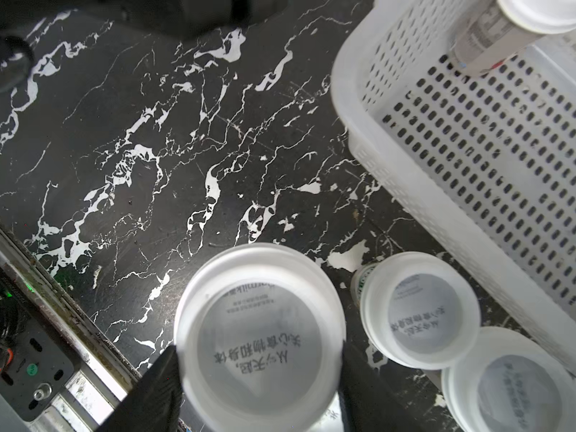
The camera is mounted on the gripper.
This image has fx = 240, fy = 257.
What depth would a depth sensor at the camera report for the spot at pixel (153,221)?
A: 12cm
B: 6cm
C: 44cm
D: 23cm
D
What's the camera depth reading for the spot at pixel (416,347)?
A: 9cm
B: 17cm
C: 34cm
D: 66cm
B
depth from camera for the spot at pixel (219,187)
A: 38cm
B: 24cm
B
